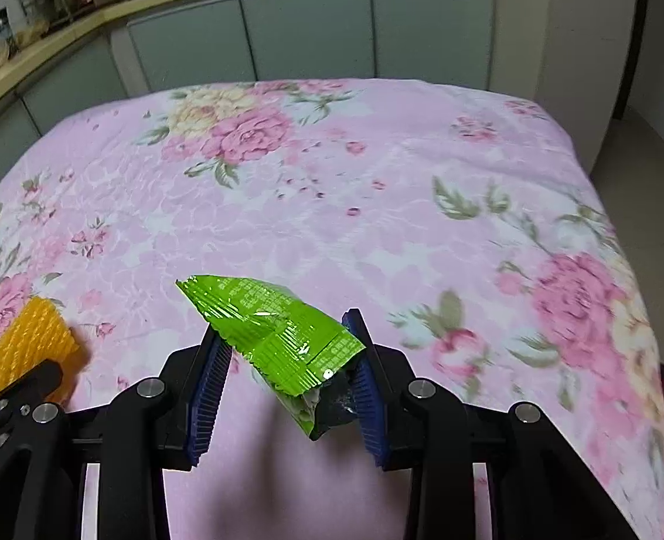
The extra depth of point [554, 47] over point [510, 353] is 450 mm.
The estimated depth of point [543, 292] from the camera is 189 mm.
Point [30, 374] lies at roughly 133 mm from the camera.
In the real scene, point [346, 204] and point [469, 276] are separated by 97 mm, point to point.
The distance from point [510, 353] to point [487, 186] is 130 mm.
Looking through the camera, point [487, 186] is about 246 mm away.
